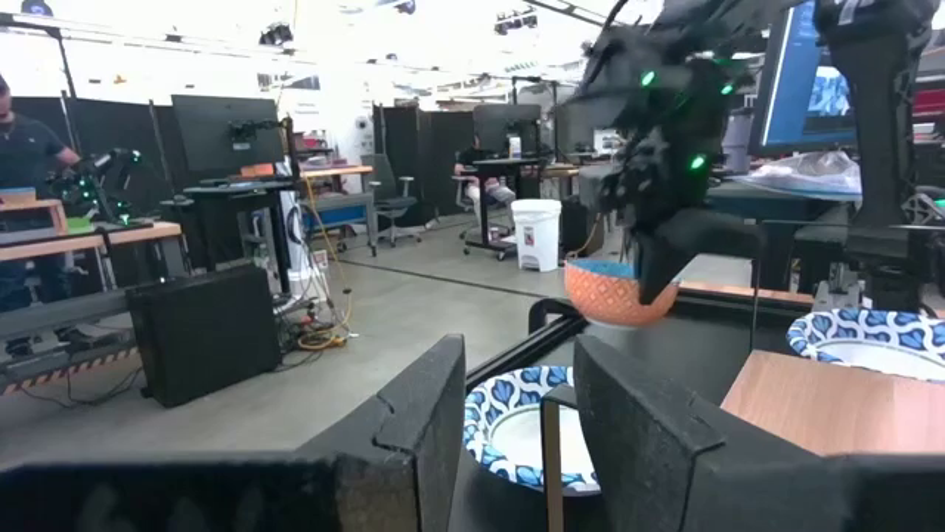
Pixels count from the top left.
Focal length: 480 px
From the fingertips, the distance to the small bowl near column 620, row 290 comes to 37.0 cm.
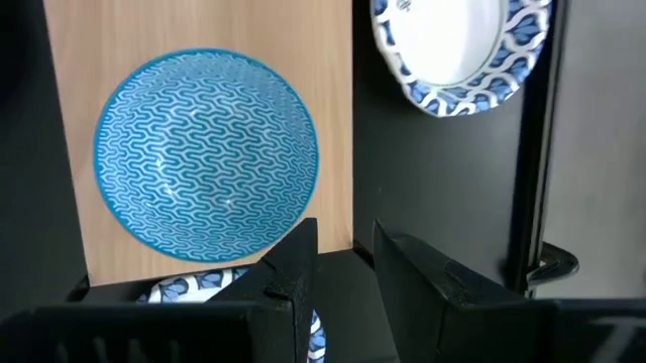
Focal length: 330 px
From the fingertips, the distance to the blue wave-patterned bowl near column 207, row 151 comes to 10.4 cm.
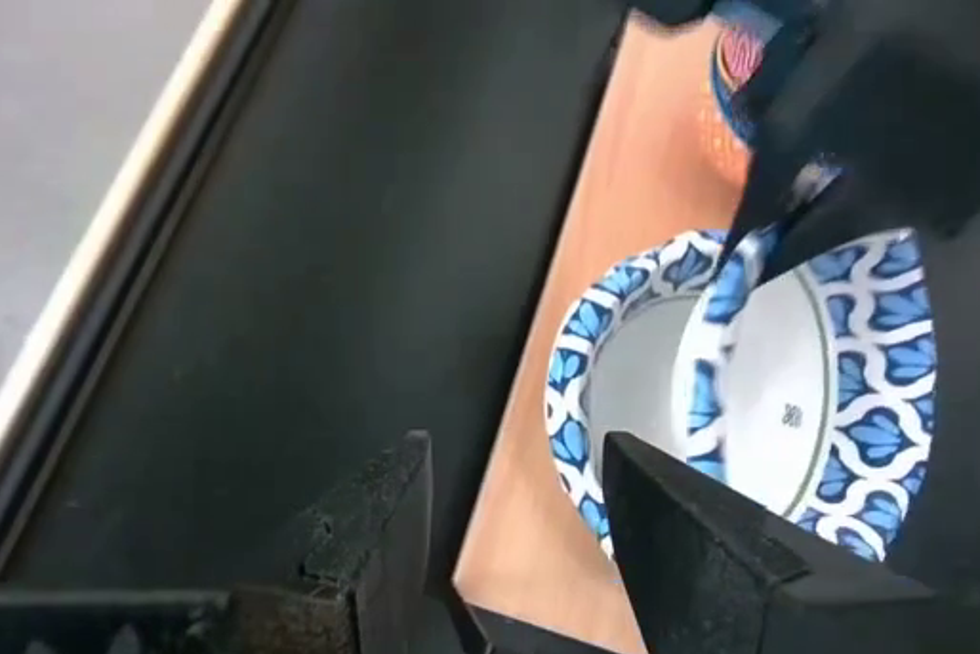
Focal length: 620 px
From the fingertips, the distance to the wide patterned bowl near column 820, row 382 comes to 27.2 cm.
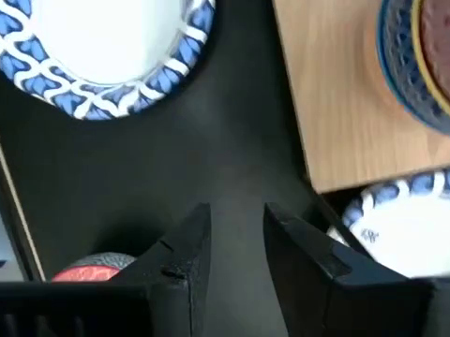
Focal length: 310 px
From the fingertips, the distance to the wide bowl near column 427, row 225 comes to 22.9 cm.
